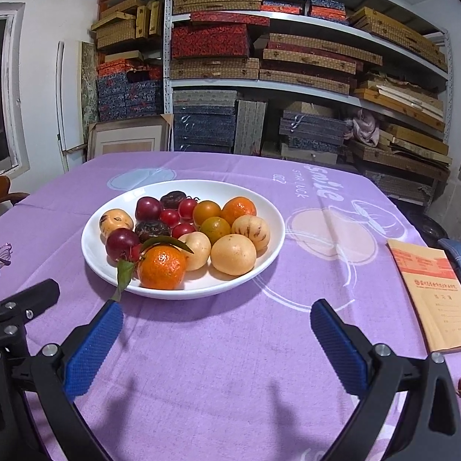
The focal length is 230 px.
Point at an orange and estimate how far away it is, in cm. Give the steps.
Position in the image: (162, 266)
Endpoints: (159, 289), (164, 244)
Size in pixels = sqrt((164 - 159)^2 + (289 - 244)^2) = 45 px
Real size: about 3.9 cm
Depth = focal length * real size / size in pixels = 230 * 3.9 / 45 = 19.9 cm
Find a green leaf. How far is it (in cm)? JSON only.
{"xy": [125, 268], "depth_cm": 16.7}
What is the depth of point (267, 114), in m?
1.281
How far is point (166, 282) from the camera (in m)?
0.190
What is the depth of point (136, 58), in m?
1.248
